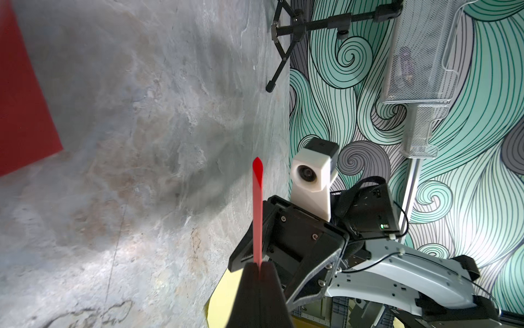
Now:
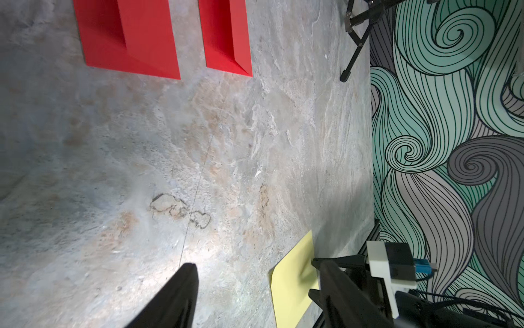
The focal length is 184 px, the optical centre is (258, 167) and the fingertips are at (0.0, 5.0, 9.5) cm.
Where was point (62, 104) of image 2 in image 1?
out of view
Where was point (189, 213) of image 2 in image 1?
[101, 316]
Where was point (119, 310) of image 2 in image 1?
out of view
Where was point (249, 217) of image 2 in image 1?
[180, 271]
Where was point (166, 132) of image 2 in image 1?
[47, 236]
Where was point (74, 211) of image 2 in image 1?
out of view
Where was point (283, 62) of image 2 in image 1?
[212, 84]
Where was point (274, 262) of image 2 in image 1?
[208, 295]
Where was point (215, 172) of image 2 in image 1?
[133, 247]
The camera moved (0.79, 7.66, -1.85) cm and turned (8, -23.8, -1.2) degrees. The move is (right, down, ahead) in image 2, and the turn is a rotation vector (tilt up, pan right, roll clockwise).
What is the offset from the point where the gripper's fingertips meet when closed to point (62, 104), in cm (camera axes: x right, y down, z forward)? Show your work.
In image 1: out of view, so can't triangulate
Estimated depth ≈ 11.0 cm
Right of the camera ≈ -11.8 cm
Down from the camera ≈ -3.6 cm
From the fingertips = (right, down, depth) - fingertips = (-11.8, -3.6, 11.0) - (0.0, 5.0, 9.5) = (-11.8, -8.6, 1.5) cm
Between the fingers? no
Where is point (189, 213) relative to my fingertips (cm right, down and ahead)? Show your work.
In image 1: (101, 316)
Lens distortion: small
With the camera's turn undone = (101, 316) rotated by (-8, 23.8, 1.2) degrees = (191, 320)
Shift in y = 320 - 213 = 107 px
Pixels from centre = 320 - 167 = 153 px
Depth = (focal length · move down - pixels from centre · move ahead) / shift = (184 · 7.66 - 153 · (-1.85)) / 107 = (1409.44 - (-283.05)) / 107 = 1692.49 / 107 = 15.8 cm
Right of the camera ≈ -5.9 cm
Down from the camera ≈ 3.7 cm
From the fingertips = (right, down, depth) - fingertips = (-5.9, 3.7, 15.8) - (0.0, 5.0, 9.5) = (-5.9, -1.3, 6.3) cm
Between the fingers? no
